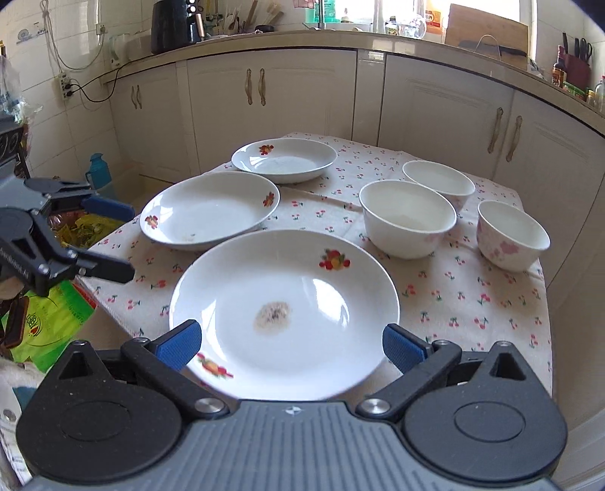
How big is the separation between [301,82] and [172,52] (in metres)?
0.652

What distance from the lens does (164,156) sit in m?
1.394

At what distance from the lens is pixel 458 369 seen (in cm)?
7.8

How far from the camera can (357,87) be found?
28.56 inches

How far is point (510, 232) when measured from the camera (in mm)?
304

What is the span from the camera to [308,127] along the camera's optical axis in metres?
0.898

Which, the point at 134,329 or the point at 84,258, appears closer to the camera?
the point at 84,258

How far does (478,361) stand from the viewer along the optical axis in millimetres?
76

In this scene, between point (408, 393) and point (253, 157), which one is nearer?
point (408, 393)

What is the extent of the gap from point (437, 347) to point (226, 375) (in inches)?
5.64

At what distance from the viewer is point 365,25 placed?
0.934 m

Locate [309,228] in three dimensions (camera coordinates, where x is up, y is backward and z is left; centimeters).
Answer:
(3.9, -34.2, -2.1)

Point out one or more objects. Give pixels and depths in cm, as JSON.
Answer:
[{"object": "blue bottle", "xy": [99, 172], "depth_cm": 134.0}, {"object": "stained plate", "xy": [284, 314], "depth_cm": 23.8}]

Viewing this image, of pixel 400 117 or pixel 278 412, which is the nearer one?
pixel 278 412

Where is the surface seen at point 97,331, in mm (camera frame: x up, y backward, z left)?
(-102, -324, 280)

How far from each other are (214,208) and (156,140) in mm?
1314

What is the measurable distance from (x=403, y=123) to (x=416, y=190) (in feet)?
1.801

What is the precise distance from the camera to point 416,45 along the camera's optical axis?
1.719 feet
